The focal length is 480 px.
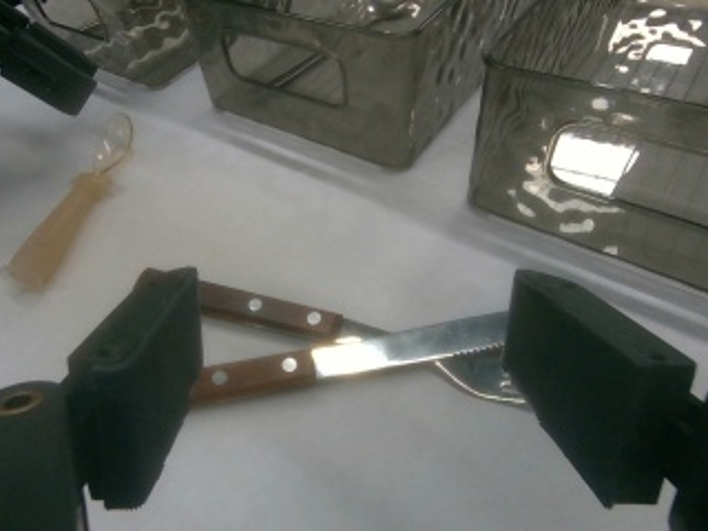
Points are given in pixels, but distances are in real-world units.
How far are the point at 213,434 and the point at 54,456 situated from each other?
0.135 meters

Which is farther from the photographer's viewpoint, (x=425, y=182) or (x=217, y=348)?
(x=425, y=182)

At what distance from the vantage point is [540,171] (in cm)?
21.0

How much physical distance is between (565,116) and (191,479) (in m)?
0.192

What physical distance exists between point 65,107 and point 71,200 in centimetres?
5.1

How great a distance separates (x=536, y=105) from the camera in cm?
19.0

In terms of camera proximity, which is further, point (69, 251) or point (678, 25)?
point (678, 25)

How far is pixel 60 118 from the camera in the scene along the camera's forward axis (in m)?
0.325

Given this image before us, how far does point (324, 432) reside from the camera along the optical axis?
0.178 m

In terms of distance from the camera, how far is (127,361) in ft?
0.209

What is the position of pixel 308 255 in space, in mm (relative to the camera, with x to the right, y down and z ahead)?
(-23, -5, 234)

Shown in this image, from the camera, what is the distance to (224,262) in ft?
0.765

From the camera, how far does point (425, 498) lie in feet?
0.533

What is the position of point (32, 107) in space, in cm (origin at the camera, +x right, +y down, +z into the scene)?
(-23.9, -11.8, 33.5)

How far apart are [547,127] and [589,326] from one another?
0.135m

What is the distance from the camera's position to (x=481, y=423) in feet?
0.585

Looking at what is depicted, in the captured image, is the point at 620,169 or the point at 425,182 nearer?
the point at 620,169

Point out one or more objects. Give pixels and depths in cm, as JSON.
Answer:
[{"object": "wooden-handled fork", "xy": [268, 308], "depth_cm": 20.2}, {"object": "wooden-handled knife", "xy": [361, 359], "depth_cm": 18.8}]
